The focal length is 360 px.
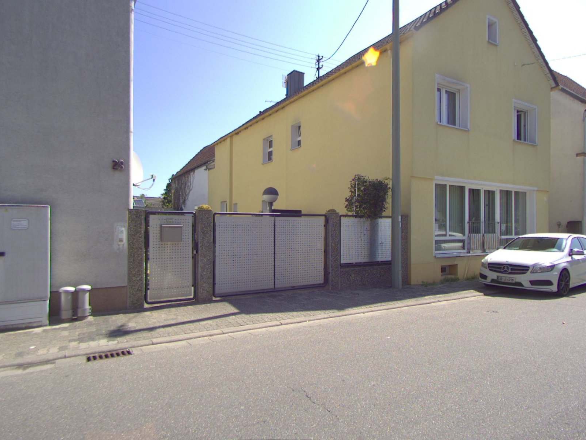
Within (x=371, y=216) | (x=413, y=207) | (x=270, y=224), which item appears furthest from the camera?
(x=413, y=207)

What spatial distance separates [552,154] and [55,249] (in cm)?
1953

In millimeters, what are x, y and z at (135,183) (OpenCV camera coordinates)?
(-3513, -775, 7874)

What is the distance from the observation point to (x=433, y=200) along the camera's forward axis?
1120 cm

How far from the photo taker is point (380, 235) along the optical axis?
976 cm

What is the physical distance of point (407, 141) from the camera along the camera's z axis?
10073mm

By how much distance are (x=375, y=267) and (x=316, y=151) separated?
5648mm

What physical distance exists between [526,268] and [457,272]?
2.57 meters

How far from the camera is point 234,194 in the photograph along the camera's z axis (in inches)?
798

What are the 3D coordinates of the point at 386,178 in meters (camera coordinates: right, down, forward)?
(2.70, -1.16, 10.53)

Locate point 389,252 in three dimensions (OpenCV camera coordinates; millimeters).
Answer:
(2472, 788, 9367)

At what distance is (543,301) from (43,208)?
934 centimetres

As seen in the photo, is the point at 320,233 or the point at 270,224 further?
the point at 320,233

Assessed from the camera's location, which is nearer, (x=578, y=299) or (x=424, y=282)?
(x=578, y=299)

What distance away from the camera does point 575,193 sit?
16.2m

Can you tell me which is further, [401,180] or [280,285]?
[401,180]

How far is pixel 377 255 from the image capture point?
388 inches

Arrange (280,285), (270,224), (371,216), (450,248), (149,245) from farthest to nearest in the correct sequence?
(450,248), (371,216), (280,285), (270,224), (149,245)

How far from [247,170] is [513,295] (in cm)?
1355

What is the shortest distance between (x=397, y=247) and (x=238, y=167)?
1256 centimetres

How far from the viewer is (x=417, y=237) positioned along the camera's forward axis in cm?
1023

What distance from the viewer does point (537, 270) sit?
28.3 ft

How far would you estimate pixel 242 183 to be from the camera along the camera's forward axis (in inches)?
764
